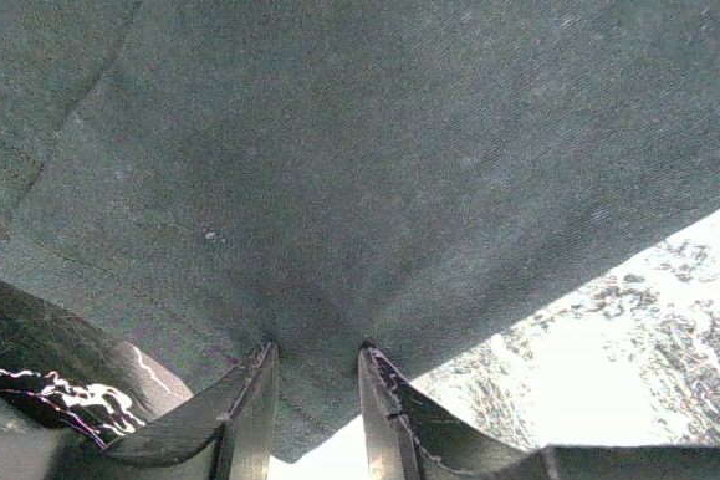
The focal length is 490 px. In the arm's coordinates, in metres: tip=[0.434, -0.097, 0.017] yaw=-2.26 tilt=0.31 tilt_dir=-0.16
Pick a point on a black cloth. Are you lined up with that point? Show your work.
Black cloth: at (320, 173)
Spot straight below the gripper: (318, 351)
Gap right in the image ≈ 0.000 m
Gap up in the image ≈ 0.057 m
Image right, in the arm's axes = (cos(yaw), sin(yaw)) = (cos(-2.26), sin(-2.26)) = (-0.636, -0.772)
Image up, in the arm's axes = (-sin(yaw), cos(yaw)) = (0.772, -0.636)
Move = gap right * image right + gap up * image up = 0.000 * (-0.636, -0.772) + 0.057 * (0.772, -0.636) = (0.044, -0.036) m
New position = tip + move = (0.434, -0.097) + (0.044, -0.036) = (0.478, -0.133) m
Distance to move = sqrt(0.044^2 + (-0.036)^2) = 0.057 m
Lined up (within 0.02 m)? 0.057 >= 0.02, so no
